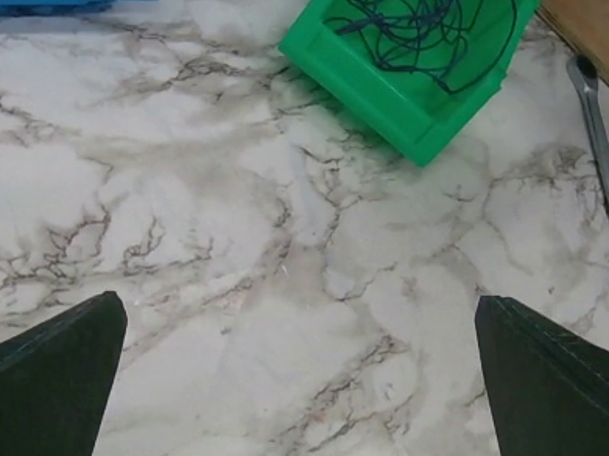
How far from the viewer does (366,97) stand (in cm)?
38.0

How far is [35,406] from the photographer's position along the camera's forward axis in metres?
0.10

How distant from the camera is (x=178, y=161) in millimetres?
344

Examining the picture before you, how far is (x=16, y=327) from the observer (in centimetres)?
27.9

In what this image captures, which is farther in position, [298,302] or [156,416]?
[298,302]

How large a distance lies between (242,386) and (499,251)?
0.722 ft

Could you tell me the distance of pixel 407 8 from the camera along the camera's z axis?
46.7cm

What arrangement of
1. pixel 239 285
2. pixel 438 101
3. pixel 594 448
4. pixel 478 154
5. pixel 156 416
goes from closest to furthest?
pixel 594 448
pixel 156 416
pixel 239 285
pixel 438 101
pixel 478 154

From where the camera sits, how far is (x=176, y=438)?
293mm

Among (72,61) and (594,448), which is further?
(72,61)

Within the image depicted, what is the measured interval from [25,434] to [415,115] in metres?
0.32

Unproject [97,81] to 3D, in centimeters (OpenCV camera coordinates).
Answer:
(-11.3, -8.0, 33.8)

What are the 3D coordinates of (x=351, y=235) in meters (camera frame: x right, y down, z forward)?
(0.029, 0.005, 0.380)

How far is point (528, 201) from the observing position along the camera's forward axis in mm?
469

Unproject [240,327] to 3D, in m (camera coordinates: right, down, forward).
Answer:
(-0.034, 0.053, 0.326)

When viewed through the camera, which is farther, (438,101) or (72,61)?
(438,101)

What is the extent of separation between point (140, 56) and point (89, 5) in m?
0.04

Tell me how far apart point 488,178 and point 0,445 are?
0.41 m

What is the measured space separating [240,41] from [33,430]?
328 mm

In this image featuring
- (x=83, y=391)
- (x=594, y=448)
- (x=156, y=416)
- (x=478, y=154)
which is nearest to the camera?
(x=594, y=448)

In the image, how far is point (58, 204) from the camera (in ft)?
1.00

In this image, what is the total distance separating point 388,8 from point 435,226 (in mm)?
173

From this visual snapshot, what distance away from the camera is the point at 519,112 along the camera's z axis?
1.646ft
